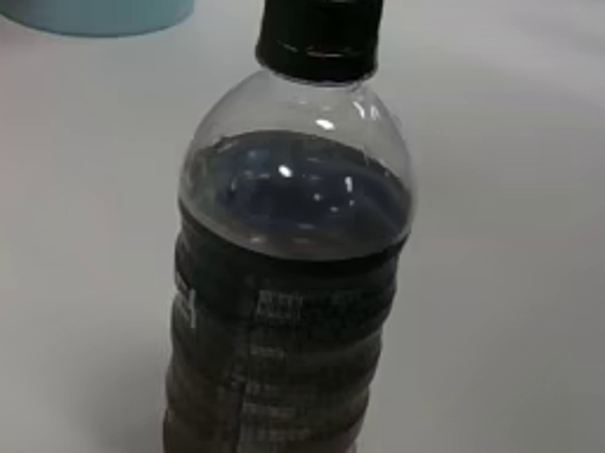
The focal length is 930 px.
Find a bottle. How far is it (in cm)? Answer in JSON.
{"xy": [296, 213], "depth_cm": 24.6}
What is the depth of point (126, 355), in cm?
38.4
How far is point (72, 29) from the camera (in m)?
0.63
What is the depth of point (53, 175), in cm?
49.2
